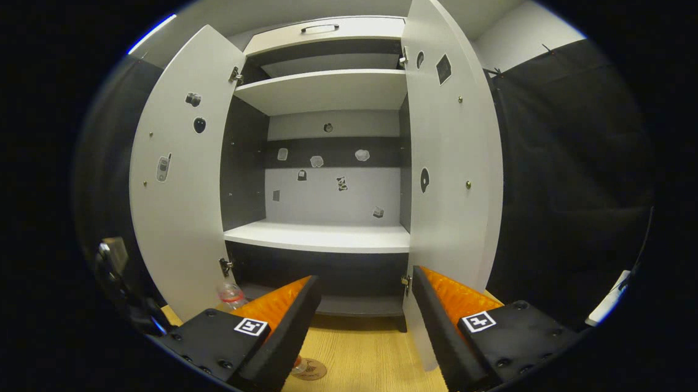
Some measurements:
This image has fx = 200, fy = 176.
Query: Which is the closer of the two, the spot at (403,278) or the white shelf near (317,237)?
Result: The spot at (403,278)
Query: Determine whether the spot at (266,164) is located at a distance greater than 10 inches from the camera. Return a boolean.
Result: True
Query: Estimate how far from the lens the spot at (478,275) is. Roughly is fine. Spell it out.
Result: Six inches
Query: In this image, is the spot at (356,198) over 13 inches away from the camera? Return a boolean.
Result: True
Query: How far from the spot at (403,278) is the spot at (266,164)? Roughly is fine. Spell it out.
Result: Twenty-seven inches
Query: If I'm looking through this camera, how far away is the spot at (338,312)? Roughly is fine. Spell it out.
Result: Eighteen inches
